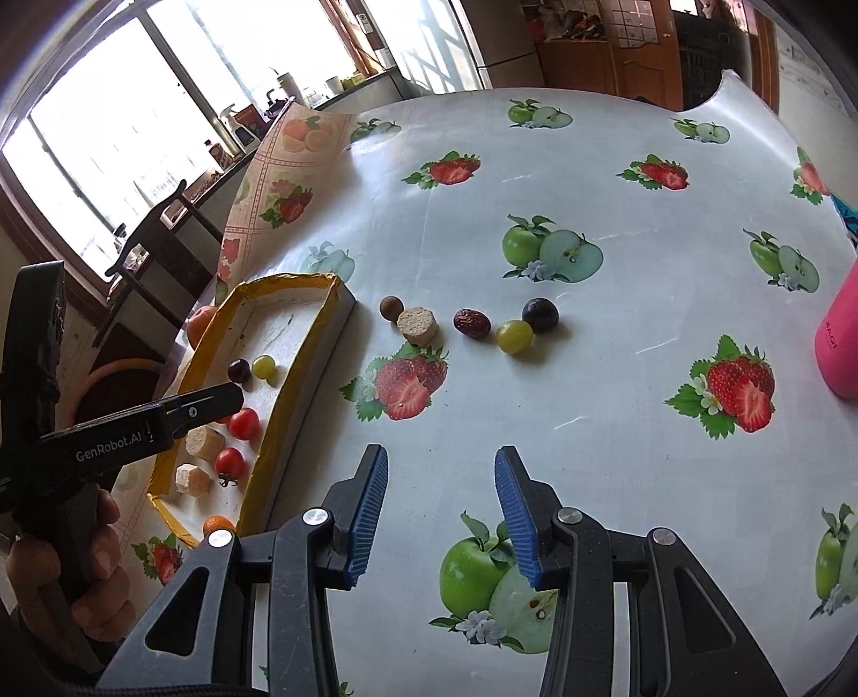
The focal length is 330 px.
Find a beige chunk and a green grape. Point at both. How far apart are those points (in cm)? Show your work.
Beige chunk: at (418, 325), depth: about 26.8 cm
Green grape: at (513, 335), depth: about 22.9 cm
Gap across the image: about 7.0 cm
Depth gap = 26.8 - 22.9 = 3.9 cm
Straight-line distance = sqrt(gap across the image^2 + depth gap^2) = sqrt(7.0^2 + 3.9^2) = 8.0 cm
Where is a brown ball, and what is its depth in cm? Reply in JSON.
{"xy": [391, 306], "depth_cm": 28.6}
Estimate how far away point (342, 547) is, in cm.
6.9
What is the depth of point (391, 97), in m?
1.310
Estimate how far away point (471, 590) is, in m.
0.160
